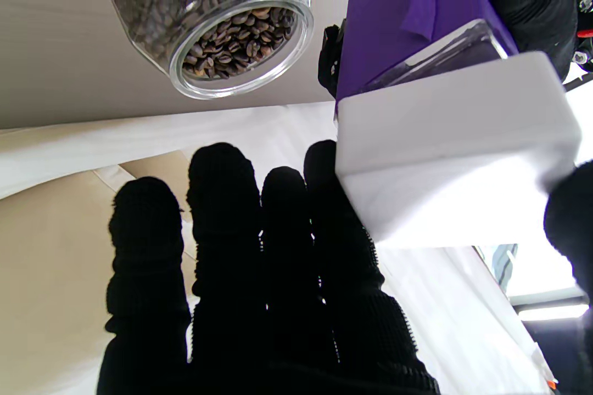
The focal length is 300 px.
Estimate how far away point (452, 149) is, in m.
0.078
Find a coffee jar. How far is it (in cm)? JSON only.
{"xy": [223, 44], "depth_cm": 19.5}
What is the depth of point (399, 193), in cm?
9.2
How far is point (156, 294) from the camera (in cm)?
8.9
